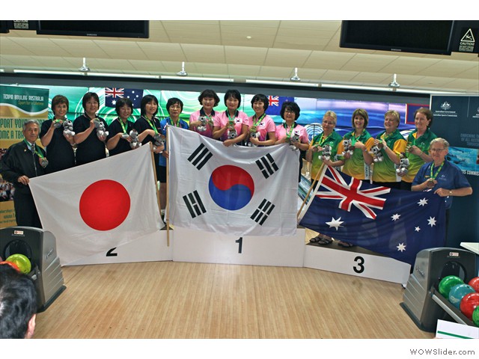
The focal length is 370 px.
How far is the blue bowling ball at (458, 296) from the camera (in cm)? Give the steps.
Edges: (468, 284), (451, 303)
Real size ≈ 18.3 cm
Size in pixels = √((468 - 451)² + (303 - 284)²) = 25 px
Distance = focal length × real size / size in pixels = 370 × 18.3 / 25 = 270.8 cm
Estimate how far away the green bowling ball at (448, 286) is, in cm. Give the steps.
Edges: (440, 293), (459, 277)
Real size ≈ 19.7 cm
Size in pixels = √((459 - 440)² + (293 - 277)²) = 25 px
Distance = focal length × real size / size in pixels = 370 × 19.7 / 25 = 291.6 cm
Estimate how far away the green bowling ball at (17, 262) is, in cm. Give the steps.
Edges: (8, 256), (30, 272)
Real size ≈ 21.4 cm
Size in pixels = √((30 - 8)² + (272 - 256)²) = 27 px
Distance = focal length × real size / size in pixels = 370 × 21.4 / 27 = 293.3 cm
